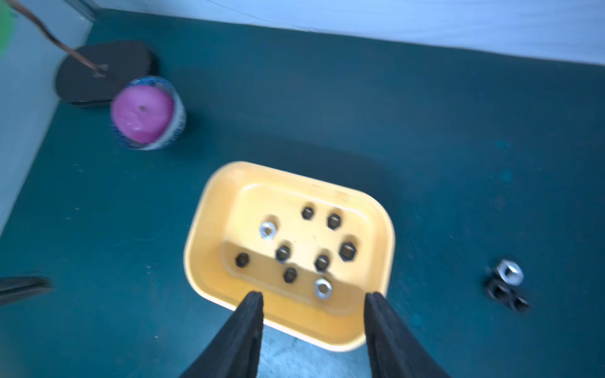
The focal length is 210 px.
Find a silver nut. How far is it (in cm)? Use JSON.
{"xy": [509, 272], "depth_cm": 26.8}
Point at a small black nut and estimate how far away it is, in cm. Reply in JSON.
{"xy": [347, 252], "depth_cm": 30.2}
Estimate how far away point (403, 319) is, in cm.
28.0
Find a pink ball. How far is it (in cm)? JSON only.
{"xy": [141, 106], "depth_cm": 31.2}
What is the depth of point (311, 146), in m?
0.350
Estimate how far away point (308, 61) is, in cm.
38.5
